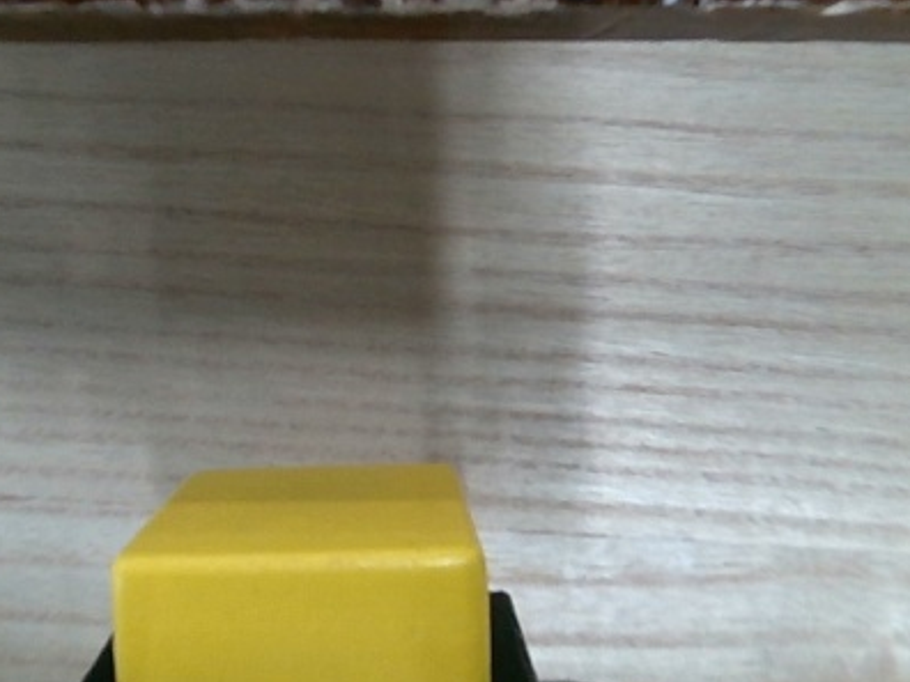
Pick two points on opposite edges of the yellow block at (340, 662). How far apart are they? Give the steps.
True span ≈ 4.9 cm
Opposite edges: (116, 662), (488, 662)
Span in pixels = 488 - 116 = 372 px
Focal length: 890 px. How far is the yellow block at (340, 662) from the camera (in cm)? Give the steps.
Distance from the camera = focal length × true span / span in pixels = 890 × 4.9 / 372 = 11.7 cm
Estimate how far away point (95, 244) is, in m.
0.199
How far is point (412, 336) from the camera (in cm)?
19.5
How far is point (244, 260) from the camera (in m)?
0.197
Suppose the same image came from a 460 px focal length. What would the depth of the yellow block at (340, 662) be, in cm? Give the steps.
Distance from the camera = focal length × true span / span in pixels = 460 × 4.9 / 372 = 6.1 cm
